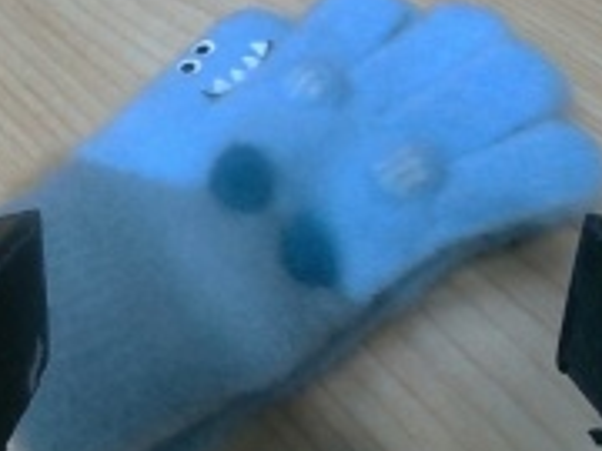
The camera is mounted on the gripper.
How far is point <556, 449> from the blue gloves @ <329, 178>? 0.066 meters
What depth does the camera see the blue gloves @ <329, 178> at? 0.147 meters
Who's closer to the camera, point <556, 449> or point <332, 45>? point <556, 449>
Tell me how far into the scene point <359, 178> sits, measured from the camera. 0.146 meters
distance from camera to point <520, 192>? 0.148 meters
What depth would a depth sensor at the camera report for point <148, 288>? 0.137 meters
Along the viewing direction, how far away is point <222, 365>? 0.133 meters
